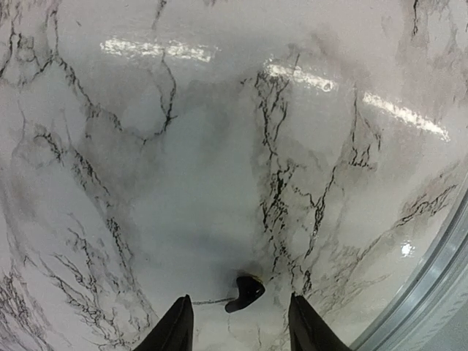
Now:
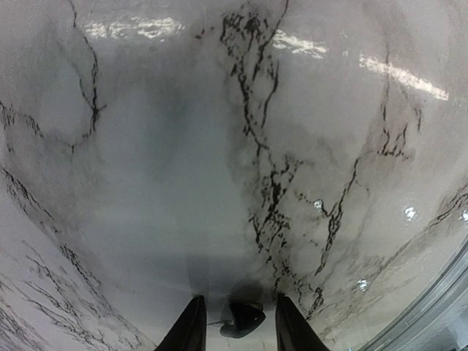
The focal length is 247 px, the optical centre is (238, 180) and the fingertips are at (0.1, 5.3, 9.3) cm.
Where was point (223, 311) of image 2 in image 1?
[231, 286]
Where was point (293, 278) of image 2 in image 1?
[288, 259]
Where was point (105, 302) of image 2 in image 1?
[130, 275]
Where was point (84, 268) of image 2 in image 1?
[122, 239]
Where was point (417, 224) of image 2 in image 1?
[384, 223]
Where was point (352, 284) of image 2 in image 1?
[335, 271]
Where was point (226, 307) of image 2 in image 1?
[234, 282]
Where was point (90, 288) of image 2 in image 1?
[121, 260]
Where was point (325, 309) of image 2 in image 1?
[313, 295]
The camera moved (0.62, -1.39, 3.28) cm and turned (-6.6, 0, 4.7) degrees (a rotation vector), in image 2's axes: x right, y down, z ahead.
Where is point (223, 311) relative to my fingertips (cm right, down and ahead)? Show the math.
Match in image 1: (231, 286)
Lens distortion: too large to triangulate
Depth by eye ≈ 9.7 cm
Right of the camera ≈ -0.7 cm
Down from the camera ≈ 5.7 cm
From the fingertips = (right, down, depth) - fingertips = (-0.7, 5.7, 9.7) - (0.1, 5.3, 9.3) = (-0.8, 0.4, 0.4) cm
Between the fingers? yes
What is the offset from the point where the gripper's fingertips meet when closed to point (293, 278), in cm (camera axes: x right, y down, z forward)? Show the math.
Match in image 1: (288, 259)
Lens distortion: small
Corrected for the turn = (288, 259) rotated by (6.6, 0, -4.7) degrees = (292, 224)
Disparity in y = 224 - 278 = -54 px
Pixels from centre = 224 - 180 = 44 px
Depth = (focal length · move down - pixels from centre · move ahead) / disparity = (247 · (-1.39) - 44 · 3.28) / (-54) = (-343.33 - 144.32) / (-54) = -487.65 / (-54) = 9.0 cm
Right of the camera ≈ 2.2 cm
Down from the camera ≈ 3.8 cm
From the fingertips = (right, down, depth) - fingertips = (2.2, 3.8, 9.0) - (0.1, 5.3, 9.3) = (2.1, -1.5, -0.3) cm
Between the fingers? maybe
